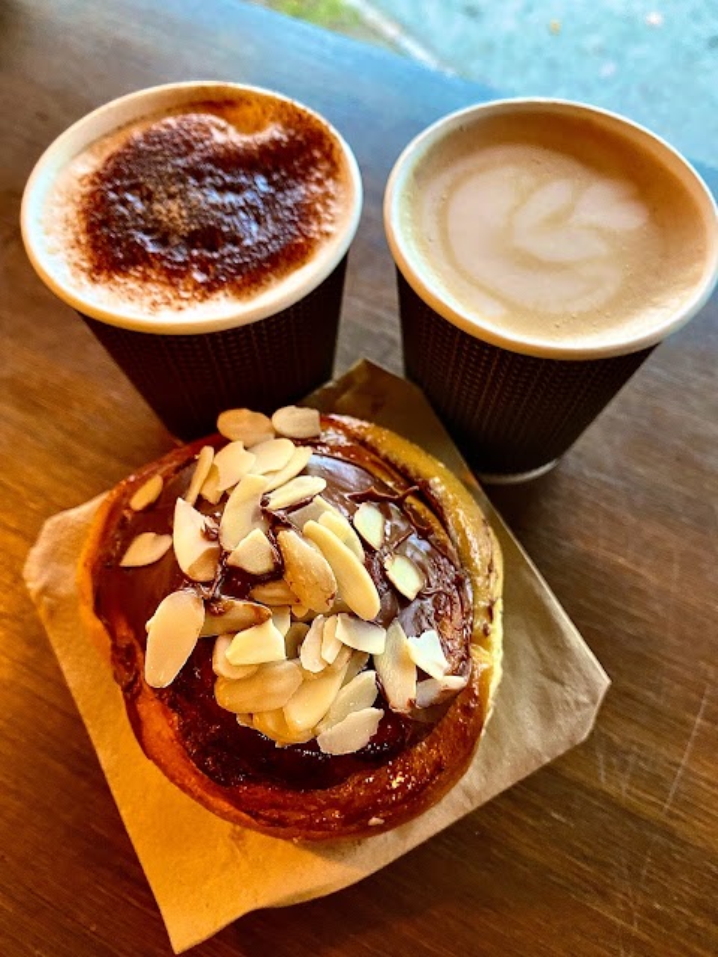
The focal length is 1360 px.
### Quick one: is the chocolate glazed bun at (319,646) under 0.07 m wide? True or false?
False

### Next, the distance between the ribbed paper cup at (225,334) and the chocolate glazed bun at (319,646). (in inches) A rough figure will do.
3

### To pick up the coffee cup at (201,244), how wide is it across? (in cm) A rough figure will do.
8

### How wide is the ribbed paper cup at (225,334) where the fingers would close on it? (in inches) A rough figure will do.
3

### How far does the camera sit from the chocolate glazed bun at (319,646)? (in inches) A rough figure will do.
12

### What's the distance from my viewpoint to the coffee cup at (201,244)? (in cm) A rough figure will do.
35

